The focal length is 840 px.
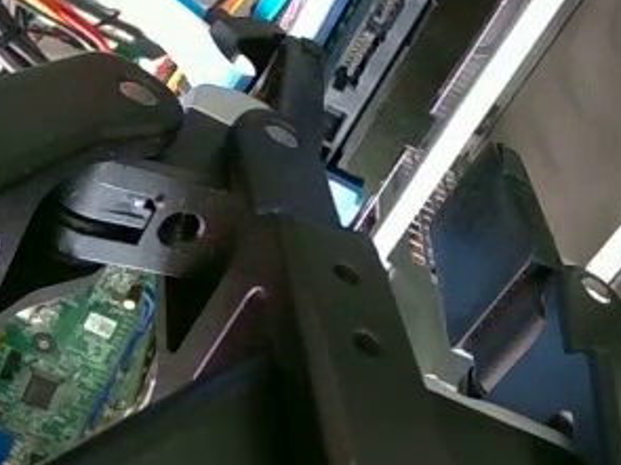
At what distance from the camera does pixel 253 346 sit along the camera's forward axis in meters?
0.091

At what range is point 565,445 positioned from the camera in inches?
3.73

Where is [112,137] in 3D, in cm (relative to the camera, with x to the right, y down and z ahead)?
(-2.3, -1.1, 9.9)

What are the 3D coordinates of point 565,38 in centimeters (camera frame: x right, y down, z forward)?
(9.4, -7.2, 30.3)

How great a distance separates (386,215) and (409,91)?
0.031m

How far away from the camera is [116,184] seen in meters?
0.103

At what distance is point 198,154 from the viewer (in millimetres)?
113

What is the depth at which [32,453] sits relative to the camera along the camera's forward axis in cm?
43.5

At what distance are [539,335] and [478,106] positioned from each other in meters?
0.070

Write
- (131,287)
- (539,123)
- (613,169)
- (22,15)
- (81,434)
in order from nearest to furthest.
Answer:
(613,169) → (22,15) → (539,123) → (131,287) → (81,434)

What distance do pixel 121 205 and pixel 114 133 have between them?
0.011m

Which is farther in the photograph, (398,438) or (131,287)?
(131,287)

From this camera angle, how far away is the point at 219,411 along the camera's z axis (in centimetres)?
7.7

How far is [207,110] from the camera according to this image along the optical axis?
0.123 meters

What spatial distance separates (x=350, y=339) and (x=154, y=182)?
3.7cm

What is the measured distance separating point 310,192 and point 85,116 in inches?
1.16

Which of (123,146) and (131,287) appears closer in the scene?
(123,146)

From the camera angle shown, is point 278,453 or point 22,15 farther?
point 22,15

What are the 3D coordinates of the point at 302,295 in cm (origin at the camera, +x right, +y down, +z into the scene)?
(-0.1, 0.6, 8.5)

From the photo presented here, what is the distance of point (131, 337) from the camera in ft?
1.280

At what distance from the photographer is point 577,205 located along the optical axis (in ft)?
0.794

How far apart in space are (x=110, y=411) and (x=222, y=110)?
321 millimetres

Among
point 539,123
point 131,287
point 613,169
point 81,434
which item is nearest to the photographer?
point 613,169
